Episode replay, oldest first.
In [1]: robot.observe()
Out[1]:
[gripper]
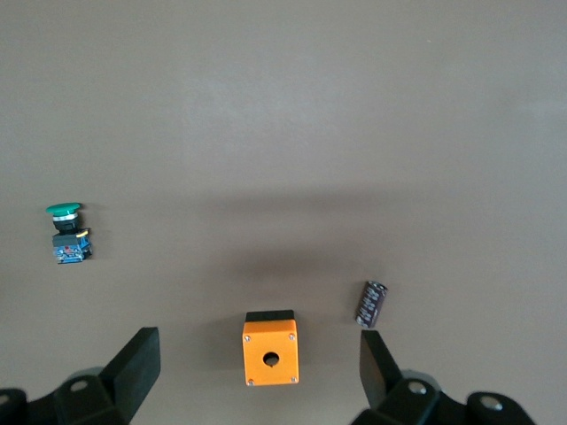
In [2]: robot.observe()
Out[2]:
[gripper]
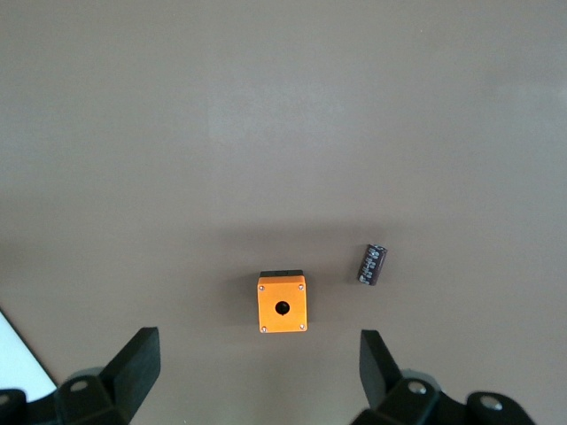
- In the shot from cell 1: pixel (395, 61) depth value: 446mm.
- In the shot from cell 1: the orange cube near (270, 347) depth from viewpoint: 453mm.
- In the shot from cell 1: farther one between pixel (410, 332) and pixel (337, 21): Pixel (410, 332).
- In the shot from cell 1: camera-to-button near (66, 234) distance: 453mm.
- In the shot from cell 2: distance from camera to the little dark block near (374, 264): 542mm.
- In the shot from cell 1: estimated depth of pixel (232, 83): 445mm.
